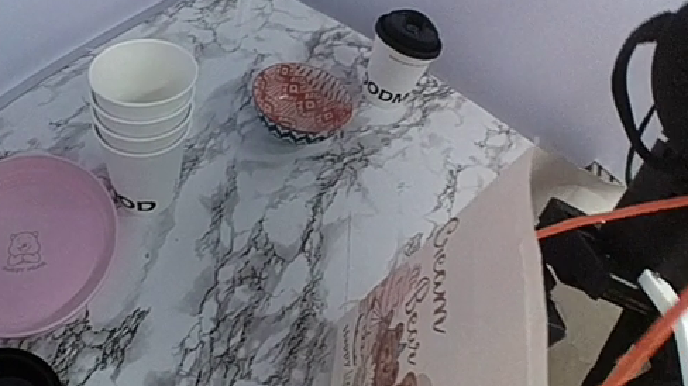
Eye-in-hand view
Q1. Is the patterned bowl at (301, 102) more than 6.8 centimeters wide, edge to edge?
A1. yes

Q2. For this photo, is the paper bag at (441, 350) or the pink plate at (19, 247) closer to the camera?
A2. paper bag

